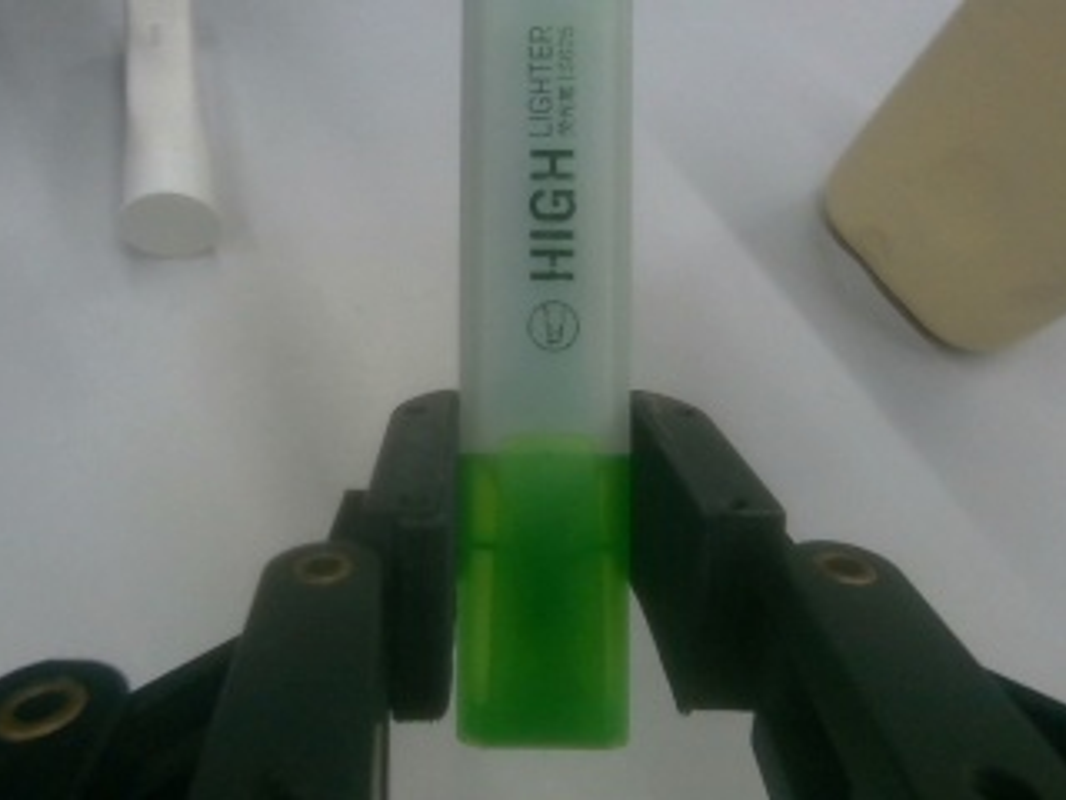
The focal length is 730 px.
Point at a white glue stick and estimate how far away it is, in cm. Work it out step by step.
Location: (168, 135)
Edge pixels: (124, 128), (204, 128)
Span in the image = 204 - 124 = 80 px
True span ≈ 2.1 cm
Depth = focal length × true span / span in the image = 730 × 2.1 / 80 = 19.2 cm
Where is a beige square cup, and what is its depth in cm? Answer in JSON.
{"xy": [1024, 185], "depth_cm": 19.1}
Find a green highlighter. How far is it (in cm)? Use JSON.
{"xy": [547, 301], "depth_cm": 8.4}
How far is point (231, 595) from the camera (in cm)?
17.6
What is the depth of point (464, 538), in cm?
8.4
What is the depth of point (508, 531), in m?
0.082
